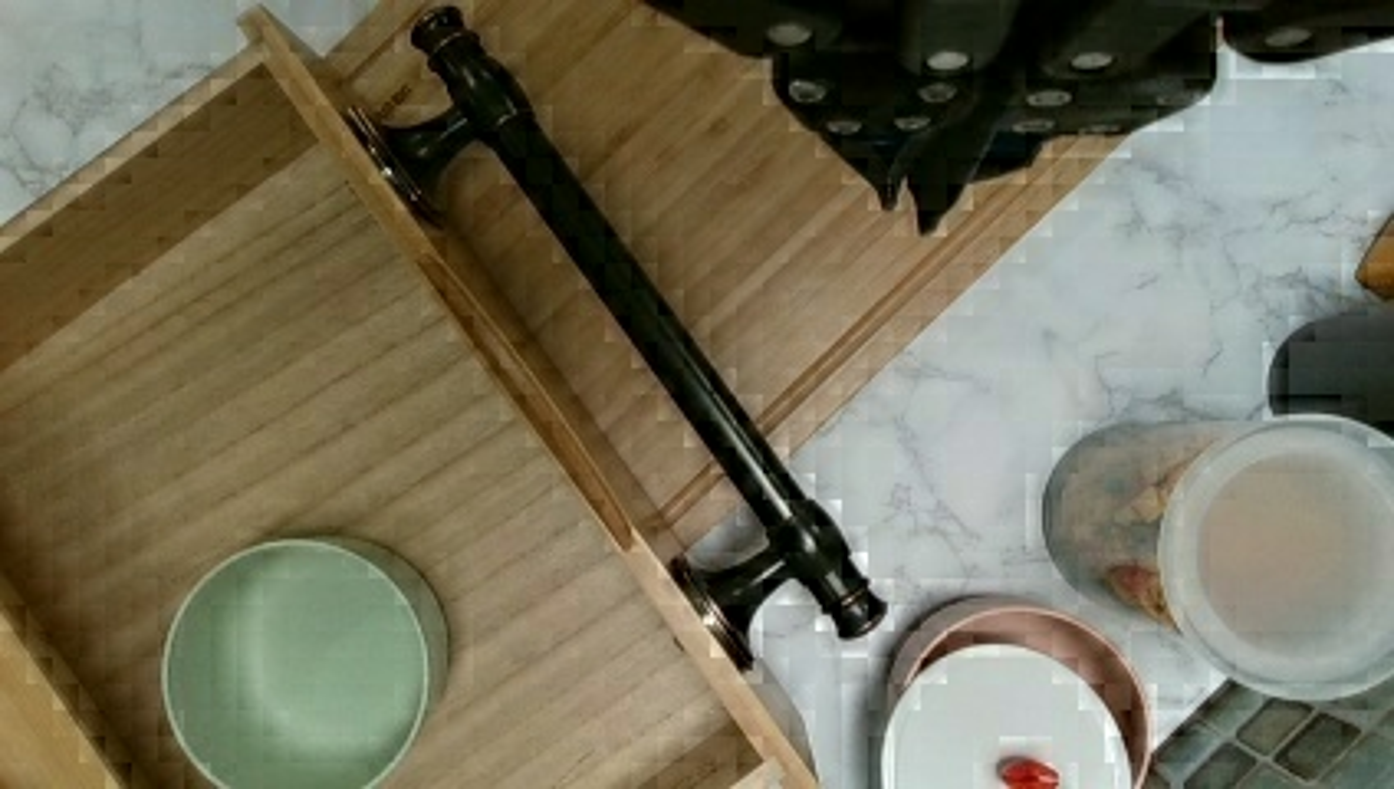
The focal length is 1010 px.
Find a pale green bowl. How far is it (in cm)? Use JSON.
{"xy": [304, 669], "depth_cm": 46.8}
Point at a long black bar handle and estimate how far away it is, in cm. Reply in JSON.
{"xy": [642, 330], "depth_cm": 41.7}
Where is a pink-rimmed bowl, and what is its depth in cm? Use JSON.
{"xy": [1112, 688], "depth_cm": 46.7}
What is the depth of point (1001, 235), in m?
0.495
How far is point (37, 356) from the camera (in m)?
0.474
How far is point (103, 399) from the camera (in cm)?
47.4
